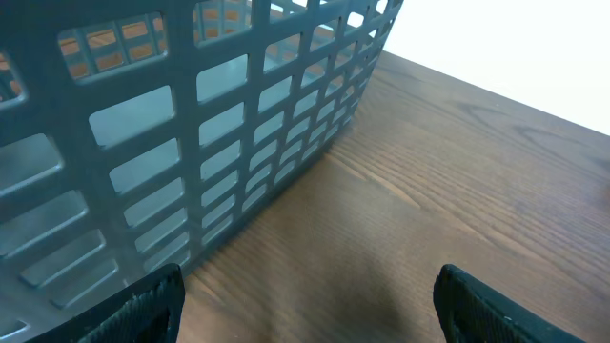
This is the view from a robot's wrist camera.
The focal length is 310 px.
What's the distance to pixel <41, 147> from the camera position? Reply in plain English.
The distance between the camera and pixel <41, 147> comes out to 26.9 cm.
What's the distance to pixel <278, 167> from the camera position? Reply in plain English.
The distance between the camera and pixel <278, 167> comes out to 22.7 cm.
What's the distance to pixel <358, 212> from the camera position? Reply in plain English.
The distance between the camera and pixel <358, 212> comes out to 29.6 cm.
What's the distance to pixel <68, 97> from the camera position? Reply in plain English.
The distance between the camera and pixel <68, 97> comes out to 7.6 cm.
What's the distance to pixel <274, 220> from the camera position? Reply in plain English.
The distance between the camera and pixel <274, 220> comes out to 27.5 cm.
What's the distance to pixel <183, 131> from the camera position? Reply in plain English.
The distance between the camera and pixel <183, 131> comes out to 11.6 cm.
